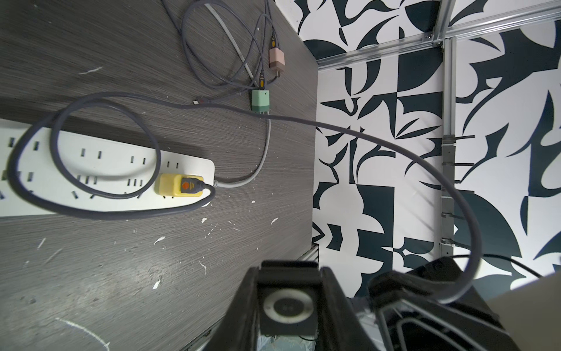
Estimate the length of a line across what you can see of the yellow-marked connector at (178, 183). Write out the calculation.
True size: about 2.5 cm
Opposite edges: (178, 196), (179, 174)
Size in the image = sqrt((179 - 178)^2 + (196 - 174)^2) = 22 px
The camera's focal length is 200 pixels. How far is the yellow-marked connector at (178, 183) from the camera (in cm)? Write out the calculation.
Distance from the camera = focal length * true size / size in the image = 200 * 2.5 / 22 = 22.7 cm
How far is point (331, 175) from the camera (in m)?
0.837
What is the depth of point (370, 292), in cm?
9.9
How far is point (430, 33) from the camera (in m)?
0.663
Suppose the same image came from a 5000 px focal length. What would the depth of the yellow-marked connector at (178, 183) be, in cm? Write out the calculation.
Distance from the camera = focal length * true size / size in the image = 5000 * 2.5 / 22 = 568.2 cm
